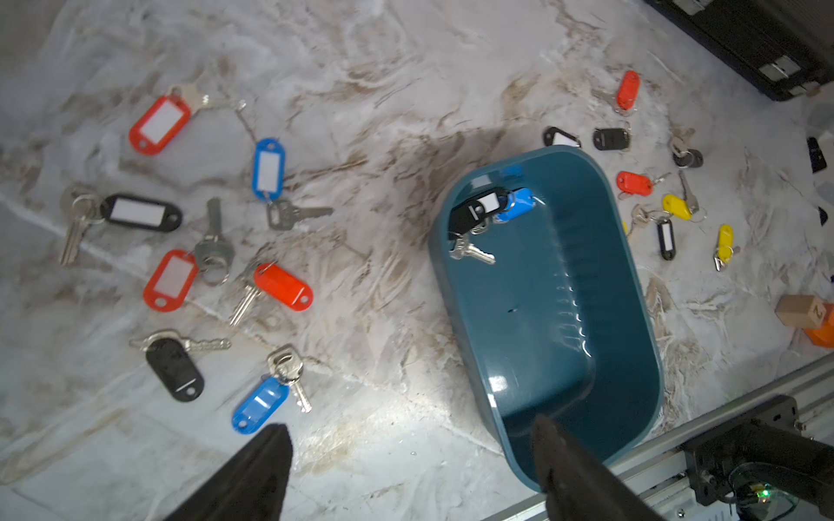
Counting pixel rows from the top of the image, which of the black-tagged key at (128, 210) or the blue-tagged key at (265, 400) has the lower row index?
the black-tagged key
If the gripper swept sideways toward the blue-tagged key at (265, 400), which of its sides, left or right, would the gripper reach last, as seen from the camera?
left
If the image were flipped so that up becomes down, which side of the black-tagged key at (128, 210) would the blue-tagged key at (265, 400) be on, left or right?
right
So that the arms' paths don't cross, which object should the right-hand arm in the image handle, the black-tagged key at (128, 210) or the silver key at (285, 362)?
the silver key
